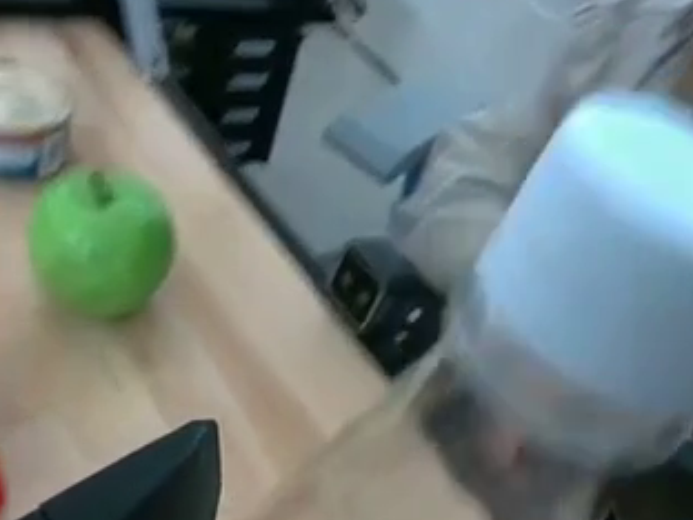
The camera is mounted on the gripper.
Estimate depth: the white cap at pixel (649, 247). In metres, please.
0.07 meters
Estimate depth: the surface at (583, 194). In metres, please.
0.07 meters
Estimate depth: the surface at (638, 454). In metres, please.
0.08 meters
